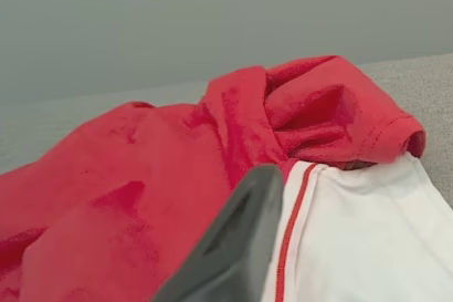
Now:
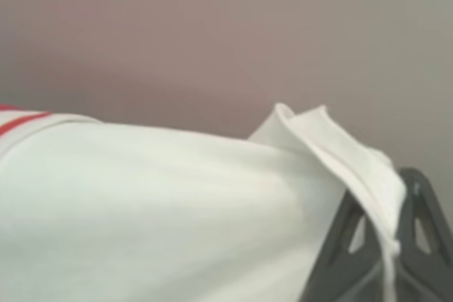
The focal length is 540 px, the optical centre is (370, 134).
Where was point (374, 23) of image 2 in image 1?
out of view
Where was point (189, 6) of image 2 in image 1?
out of view
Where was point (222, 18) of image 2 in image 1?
out of view
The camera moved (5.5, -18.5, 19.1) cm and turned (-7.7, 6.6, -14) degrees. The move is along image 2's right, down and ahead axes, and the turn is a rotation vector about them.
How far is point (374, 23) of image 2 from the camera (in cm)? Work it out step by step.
In image 1: out of view, so can't triangulate
Depth by eye ≈ 34.7 cm
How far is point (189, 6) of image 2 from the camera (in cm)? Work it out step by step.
In image 1: out of view, so can't triangulate
Depth by eye ≈ 36.6 cm
